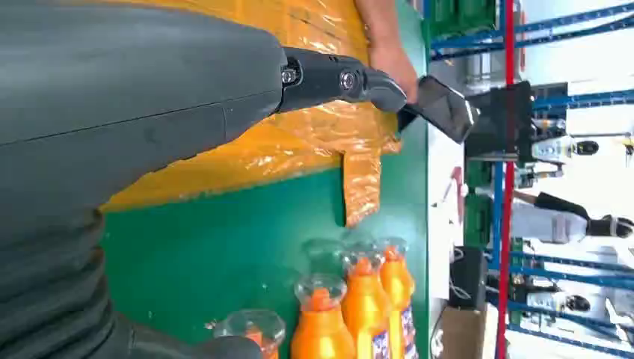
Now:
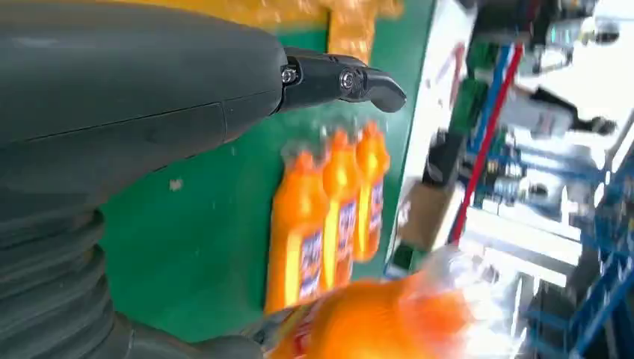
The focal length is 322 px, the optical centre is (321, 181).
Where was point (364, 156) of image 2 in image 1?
[388, 281]
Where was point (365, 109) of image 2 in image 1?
[383, 234]
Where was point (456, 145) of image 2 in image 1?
[476, 262]
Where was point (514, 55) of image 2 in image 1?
[508, 168]
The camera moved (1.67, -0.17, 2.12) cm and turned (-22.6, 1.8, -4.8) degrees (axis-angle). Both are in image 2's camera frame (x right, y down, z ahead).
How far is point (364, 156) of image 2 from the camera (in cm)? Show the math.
In image 1: (388, 281)
Lens distortion: small
Corrected for the turn = (388, 281) rotated by (22.6, -1.8, 4.8) degrees = (372, 155)
Shift in x = 372 − 364 = 8 px, too small to triangulate
Estimated depth ≈ 54.0 cm
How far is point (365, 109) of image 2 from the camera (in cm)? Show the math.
In image 1: (383, 234)
Lens distortion: small
Corrected for the turn = (383, 234) rotated by (22.6, -1.8, 4.8) degrees = (374, 110)
Shift in x = 374 − 365 = 9 px, too small to triangulate
Estimated depth ≈ 59.8 cm
